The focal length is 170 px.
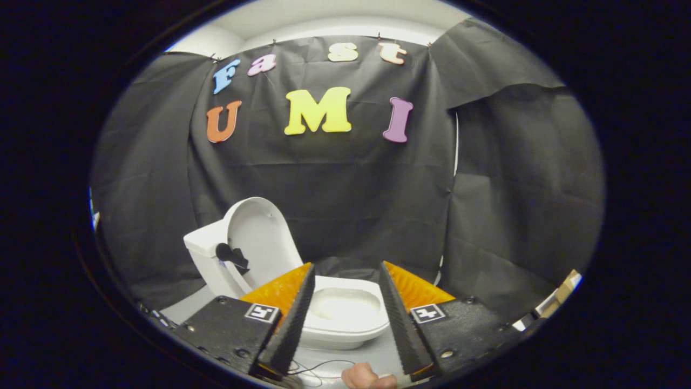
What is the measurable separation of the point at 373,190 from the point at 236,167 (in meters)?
0.95

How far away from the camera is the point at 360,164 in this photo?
99.3 cm

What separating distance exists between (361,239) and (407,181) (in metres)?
0.56

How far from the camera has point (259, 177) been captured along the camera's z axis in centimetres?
103.1

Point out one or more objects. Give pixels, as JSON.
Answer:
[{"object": "small square black-and-white marker", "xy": [261, 312]}, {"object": "pale grey floor", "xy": [367, 352]}, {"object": "thin dark wire", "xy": [312, 368]}, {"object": "dark flush handle", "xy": [230, 254]}, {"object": "tank", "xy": [207, 260]}, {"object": "seat", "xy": [346, 310]}]

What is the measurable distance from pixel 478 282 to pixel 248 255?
994 millimetres

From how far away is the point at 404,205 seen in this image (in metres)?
1.07

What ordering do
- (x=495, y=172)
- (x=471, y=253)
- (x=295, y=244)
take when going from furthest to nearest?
(x=295, y=244)
(x=471, y=253)
(x=495, y=172)

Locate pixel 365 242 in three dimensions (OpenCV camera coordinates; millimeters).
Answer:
(109, 373, 1199)

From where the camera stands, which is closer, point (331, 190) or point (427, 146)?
point (427, 146)

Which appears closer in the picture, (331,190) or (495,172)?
(495,172)

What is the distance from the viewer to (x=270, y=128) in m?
0.92

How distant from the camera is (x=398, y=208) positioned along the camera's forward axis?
108.9 centimetres

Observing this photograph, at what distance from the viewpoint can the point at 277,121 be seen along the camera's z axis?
0.90 m

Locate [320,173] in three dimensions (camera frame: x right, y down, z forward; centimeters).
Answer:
(-17.6, -16.4, 102.2)

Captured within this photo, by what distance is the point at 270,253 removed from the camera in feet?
1.89

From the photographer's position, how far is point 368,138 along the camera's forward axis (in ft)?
3.06

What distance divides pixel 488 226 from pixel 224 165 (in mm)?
1642
